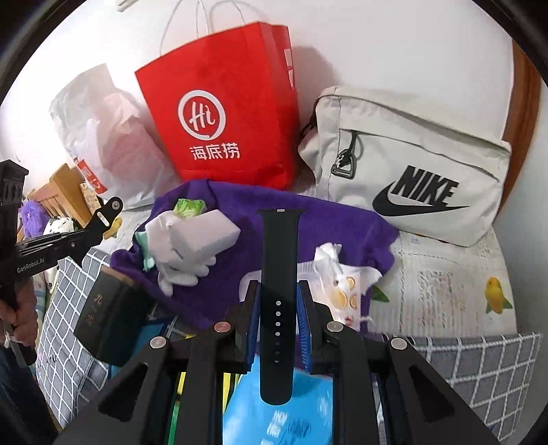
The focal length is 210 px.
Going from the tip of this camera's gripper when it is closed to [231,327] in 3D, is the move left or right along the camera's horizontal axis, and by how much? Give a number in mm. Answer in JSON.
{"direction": "left", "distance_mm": 20}

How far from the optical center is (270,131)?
0.26m

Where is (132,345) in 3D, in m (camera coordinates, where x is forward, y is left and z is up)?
(0.203, 0.197, -0.152)

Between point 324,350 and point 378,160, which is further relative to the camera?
point 378,160

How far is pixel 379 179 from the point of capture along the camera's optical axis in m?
0.24

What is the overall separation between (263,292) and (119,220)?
455 millimetres

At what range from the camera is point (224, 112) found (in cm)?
24.9

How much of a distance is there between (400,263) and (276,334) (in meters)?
0.21

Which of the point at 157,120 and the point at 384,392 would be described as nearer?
the point at 384,392

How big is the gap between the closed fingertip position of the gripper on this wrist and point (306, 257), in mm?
139

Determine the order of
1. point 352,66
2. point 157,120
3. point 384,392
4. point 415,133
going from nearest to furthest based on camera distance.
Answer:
point 384,392 < point 415,133 < point 352,66 < point 157,120

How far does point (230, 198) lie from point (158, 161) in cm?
18.4

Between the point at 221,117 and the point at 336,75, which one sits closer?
the point at 221,117

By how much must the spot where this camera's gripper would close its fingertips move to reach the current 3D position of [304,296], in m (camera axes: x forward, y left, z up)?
(-0.027, -0.012, 0.005)

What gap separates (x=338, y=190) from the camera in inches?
10.79

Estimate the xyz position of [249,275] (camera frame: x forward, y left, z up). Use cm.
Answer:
(25.2, 3.5, -5.2)

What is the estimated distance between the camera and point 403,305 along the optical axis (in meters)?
0.21

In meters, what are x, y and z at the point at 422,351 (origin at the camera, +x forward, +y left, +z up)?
(0.157, -0.152, -0.125)

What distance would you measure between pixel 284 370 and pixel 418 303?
0.19 metres

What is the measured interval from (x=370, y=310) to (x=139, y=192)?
44.4 cm

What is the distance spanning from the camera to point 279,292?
115mm

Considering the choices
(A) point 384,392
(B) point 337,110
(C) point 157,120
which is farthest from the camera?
(C) point 157,120

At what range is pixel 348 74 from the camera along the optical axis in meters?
0.27

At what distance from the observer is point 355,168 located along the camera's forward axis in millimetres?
250

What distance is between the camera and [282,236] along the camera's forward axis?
0.12 metres

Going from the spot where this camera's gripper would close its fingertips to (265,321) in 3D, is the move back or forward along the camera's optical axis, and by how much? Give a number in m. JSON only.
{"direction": "back", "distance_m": 0.018}

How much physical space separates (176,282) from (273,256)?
187mm
